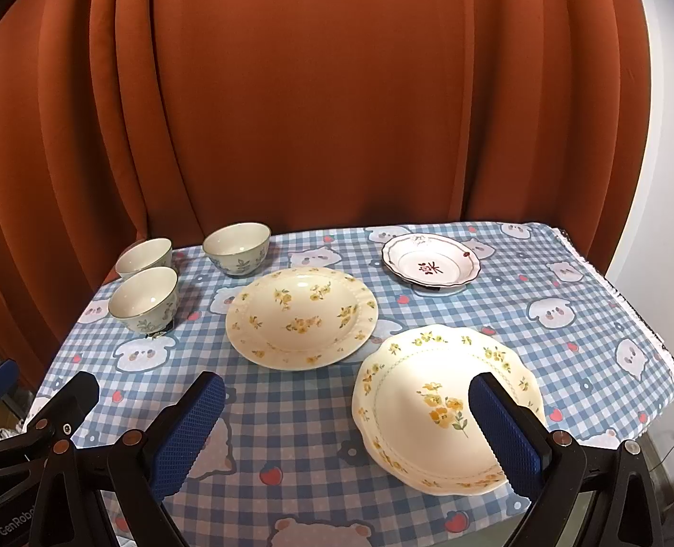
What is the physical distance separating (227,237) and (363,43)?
0.451 m

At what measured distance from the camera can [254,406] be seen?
0.989 feet

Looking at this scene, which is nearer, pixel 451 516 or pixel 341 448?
pixel 451 516

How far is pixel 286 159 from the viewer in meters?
0.545

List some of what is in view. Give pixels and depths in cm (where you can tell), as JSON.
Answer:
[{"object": "table", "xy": [562, 346], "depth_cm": 34.4}, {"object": "small red-patterned plate", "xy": [431, 264], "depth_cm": 52.4}, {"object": "back-middle bowl", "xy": [236, 248]}, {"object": "scalloped yellow-flowered plate", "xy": [443, 405], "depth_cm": 28.7}, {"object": "round yellow-flowered plate", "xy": [300, 317], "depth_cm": 41.7}]

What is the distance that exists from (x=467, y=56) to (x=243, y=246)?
584 millimetres

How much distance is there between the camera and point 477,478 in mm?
201

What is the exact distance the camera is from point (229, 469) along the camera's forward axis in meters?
0.236

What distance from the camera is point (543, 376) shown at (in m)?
0.306

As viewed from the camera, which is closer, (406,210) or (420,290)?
(420,290)

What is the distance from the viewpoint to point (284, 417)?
0.955 ft

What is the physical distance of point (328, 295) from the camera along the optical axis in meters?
0.445

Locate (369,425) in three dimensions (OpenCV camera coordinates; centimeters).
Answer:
(3.1, 14.7, 25.6)

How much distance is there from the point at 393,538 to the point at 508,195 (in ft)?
2.450

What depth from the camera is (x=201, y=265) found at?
0.559 meters

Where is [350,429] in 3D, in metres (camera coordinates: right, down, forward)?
(0.013, 0.164, 0.278)

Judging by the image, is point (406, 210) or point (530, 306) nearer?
point (530, 306)

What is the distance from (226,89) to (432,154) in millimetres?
432
